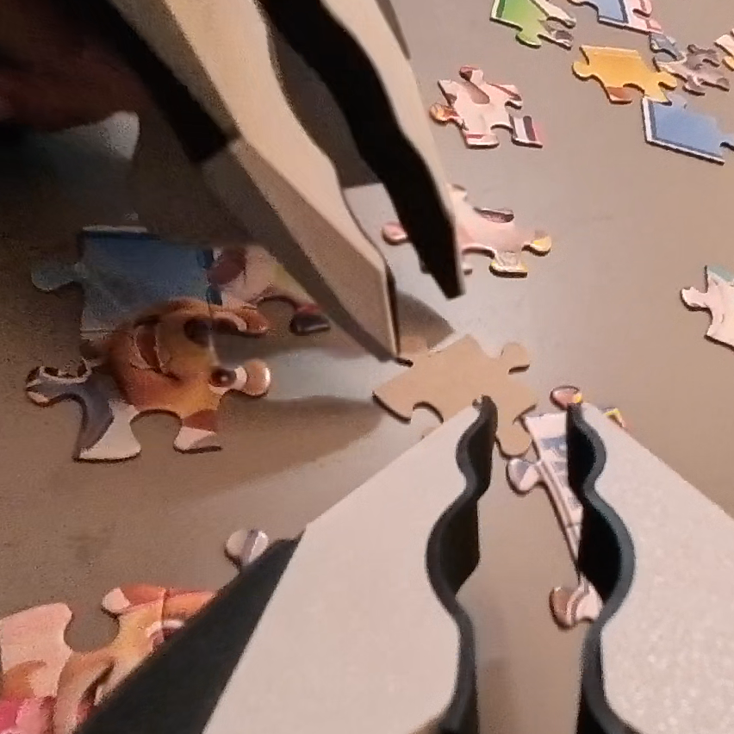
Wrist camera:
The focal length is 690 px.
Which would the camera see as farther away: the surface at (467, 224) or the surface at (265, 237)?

surface at (467, 224)

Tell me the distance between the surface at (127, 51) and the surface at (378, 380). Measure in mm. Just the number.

95

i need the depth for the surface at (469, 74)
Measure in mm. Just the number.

311

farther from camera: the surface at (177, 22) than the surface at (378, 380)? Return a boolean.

false

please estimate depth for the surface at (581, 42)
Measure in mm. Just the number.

344

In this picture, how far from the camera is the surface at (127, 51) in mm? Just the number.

159

